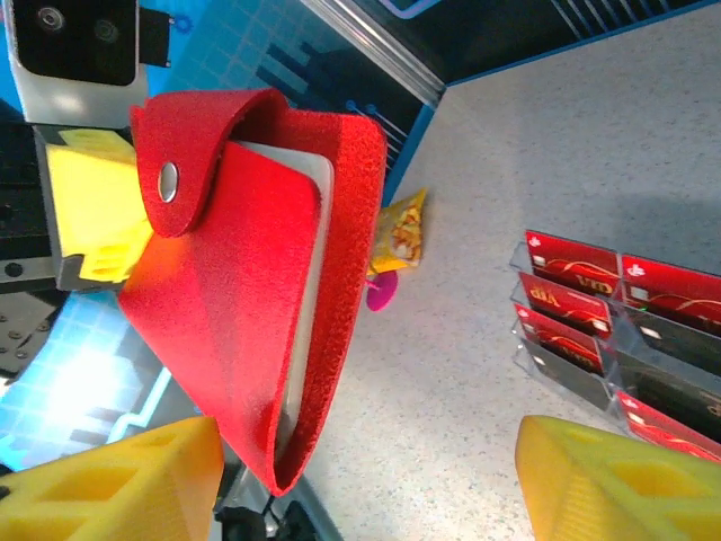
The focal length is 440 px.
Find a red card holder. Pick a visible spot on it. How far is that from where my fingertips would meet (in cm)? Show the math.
Where the fingertips would meet: at (368, 438), depth: about 9.3 cm
Red card holder: at (211, 295), depth: about 10.6 cm
Ahead = object depth - fingertip depth = 10.6 - 9.3 = 1.3 cm
Right of the fingertips: about -3.8 cm
Down from the fingertips: about -3.0 cm
Straight-line distance = sqrt(ahead^2 + right^2 + down^2) = sqrt(1.3^2 + (-3.8)^2 + (-3.0)^2) = 5.0 cm
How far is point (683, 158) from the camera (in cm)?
40.0
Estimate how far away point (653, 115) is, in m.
0.44
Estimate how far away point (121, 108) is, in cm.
18.9
